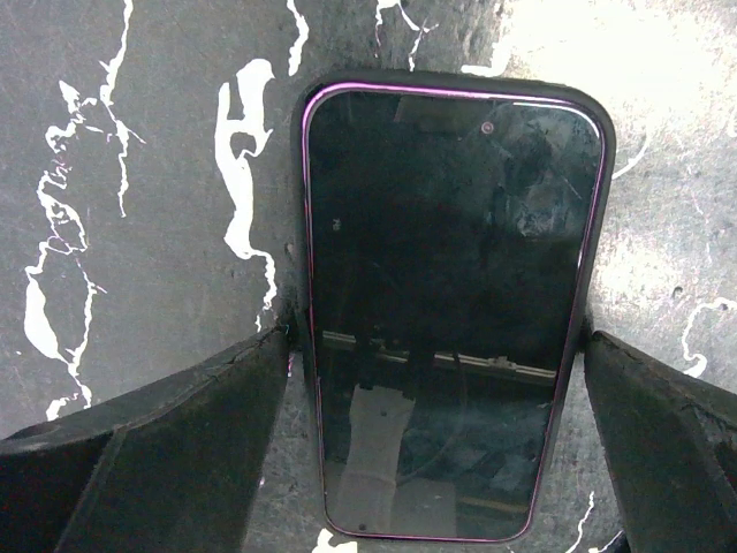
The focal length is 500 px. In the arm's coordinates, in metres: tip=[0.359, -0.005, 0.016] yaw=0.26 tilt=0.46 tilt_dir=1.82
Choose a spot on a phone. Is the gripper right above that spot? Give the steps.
Phone: pixel (456, 164)
Where the gripper would land: (434, 340)
Error right in the picture ≈ 0.006 m
Error up in the picture ≈ 0.054 m
Picture right, in the arm's axes = (cos(yaw), sin(yaw)) = (cos(0.26), sin(0.26)) = (0.966, 0.257)
Picture up, in the arm's axes = (-sin(yaw), cos(yaw)) = (-0.257, 0.966)
Move = error right × picture right + error up × picture up = 0.006 × (0.966, 0.257) + 0.054 × (-0.257, 0.966) = (-0.008, 0.054) m
Goal = tip + move = (0.359, -0.005) + (-0.008, 0.054) = (0.351, 0.049) m
Length of the move = √((-0.008)² + 0.054²) = 0.055 m
Lined up (within 0.02 m)? 0.055 ≥ 0.02, so no
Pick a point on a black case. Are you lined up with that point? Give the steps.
Black case: pixel (442, 81)
Where the gripper would land: (434, 340)
Error right in the picture ≈ 0.003 m
Error up in the picture ≈ 0.073 m
Picture right, in the arm's axes = (cos(yaw), sin(yaw)) = (cos(0.26), sin(0.26)) = (0.966, 0.257)
Picture up, in the arm's axes = (-sin(yaw), cos(yaw)) = (-0.257, 0.966)
Move = error right × picture right + error up × picture up = 0.003 × (0.966, 0.257) + 0.073 × (-0.257, 0.966) = (-0.016, 0.071) m
Goal = tip + move = (0.359, -0.005) + (-0.016, 0.071) = (0.343, 0.066) m
Length of the move = √((-0.016)² + 0.071²) = 0.073 m
Lined up (within 0.02 m)? 0.073 ≥ 0.02, so no
